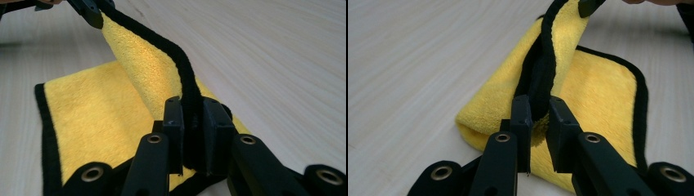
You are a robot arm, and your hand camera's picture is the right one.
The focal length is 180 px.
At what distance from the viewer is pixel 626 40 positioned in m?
0.292

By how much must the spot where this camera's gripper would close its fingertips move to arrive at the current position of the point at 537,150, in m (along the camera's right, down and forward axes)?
(0.006, 0.041, 0.049)

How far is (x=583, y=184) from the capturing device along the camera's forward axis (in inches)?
2.67

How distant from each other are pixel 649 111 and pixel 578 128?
18.7 centimetres

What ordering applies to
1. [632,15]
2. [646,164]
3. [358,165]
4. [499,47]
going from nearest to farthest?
[358,165], [646,164], [499,47], [632,15]

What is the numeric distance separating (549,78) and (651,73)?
223mm

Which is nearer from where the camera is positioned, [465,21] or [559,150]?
[559,150]

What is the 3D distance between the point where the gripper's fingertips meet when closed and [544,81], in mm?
21

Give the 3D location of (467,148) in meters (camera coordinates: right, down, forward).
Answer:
(-0.050, 0.048, 0.166)

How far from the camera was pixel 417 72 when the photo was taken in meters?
0.215

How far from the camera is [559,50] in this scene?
0.149 meters

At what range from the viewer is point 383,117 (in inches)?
6.95

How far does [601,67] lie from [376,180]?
26.8 centimetres

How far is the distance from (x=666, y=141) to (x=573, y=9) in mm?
171

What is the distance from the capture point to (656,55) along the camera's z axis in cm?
27.4

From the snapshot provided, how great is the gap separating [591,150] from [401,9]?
1.181ft

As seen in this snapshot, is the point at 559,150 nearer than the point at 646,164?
Yes

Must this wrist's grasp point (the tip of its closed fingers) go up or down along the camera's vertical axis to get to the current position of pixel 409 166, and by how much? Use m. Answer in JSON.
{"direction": "down", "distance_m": 0.052}

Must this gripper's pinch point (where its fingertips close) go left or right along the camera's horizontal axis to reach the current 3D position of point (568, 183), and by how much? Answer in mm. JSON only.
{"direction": "right", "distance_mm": 30}

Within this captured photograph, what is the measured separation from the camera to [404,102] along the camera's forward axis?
0.189 m

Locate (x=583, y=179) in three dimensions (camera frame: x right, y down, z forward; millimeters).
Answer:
(24, 32, 69)

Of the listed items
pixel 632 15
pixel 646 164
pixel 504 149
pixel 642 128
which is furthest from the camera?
pixel 632 15

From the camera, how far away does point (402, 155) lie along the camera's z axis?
157mm

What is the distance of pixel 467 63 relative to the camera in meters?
0.231

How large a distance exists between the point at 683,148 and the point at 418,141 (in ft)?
0.877

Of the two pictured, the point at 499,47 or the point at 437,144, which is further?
the point at 499,47

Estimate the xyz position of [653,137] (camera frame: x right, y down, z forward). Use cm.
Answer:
(14.2, 4.2, 18.9)
